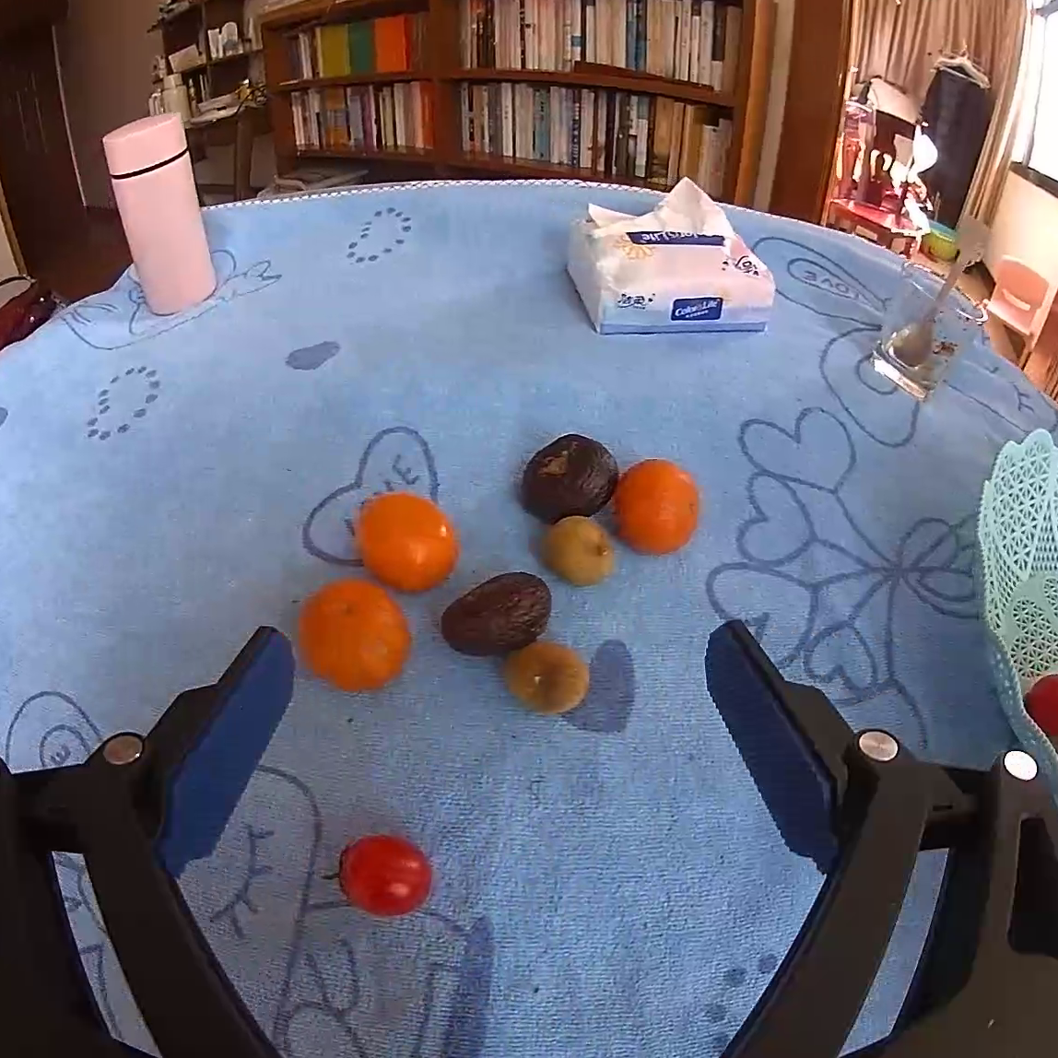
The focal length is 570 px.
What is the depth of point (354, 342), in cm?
33.9
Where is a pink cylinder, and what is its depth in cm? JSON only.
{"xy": [148, 162], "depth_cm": 30.2}
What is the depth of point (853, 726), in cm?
17.1
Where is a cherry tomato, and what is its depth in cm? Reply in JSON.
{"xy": [384, 874], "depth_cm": 13.0}
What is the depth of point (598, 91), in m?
1.111
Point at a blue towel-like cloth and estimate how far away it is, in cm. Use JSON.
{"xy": [138, 487], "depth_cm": 25.3}
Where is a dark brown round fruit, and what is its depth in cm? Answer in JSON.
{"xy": [574, 475], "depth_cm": 23.5}
